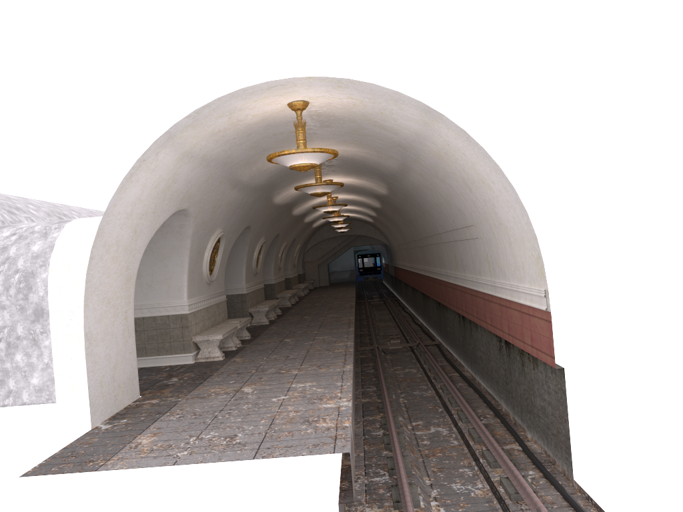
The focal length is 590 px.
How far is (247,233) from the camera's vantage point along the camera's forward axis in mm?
16760

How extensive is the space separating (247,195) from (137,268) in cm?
483

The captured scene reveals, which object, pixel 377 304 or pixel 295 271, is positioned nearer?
pixel 295 271

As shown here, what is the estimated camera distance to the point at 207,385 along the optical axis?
919 cm

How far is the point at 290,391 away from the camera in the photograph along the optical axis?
833 cm

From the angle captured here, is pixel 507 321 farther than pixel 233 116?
Yes

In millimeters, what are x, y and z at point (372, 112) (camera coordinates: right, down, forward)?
(442, -2051, 8438)

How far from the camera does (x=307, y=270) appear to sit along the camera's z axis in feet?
124

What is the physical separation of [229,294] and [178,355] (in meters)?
6.06

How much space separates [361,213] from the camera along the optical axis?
29.0 metres

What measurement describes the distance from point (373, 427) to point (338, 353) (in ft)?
6.16

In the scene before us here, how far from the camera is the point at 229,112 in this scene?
780 centimetres

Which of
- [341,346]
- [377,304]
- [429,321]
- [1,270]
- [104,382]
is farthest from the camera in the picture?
[377,304]

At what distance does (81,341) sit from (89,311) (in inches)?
71.5

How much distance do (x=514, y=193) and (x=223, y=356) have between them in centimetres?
693

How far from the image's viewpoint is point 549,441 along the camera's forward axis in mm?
7802

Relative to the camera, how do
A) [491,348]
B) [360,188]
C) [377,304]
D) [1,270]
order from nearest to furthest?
[1,270] < [491,348] < [360,188] < [377,304]

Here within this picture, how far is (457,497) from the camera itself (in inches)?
277

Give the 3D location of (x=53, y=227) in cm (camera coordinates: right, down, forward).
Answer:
(-464, -46, 953)

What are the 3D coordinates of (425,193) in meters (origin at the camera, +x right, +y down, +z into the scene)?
(1.79, -1.33, 12.63)

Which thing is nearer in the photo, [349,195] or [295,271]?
[349,195]

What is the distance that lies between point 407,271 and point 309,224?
5440 millimetres

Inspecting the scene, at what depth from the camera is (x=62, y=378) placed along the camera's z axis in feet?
28.9
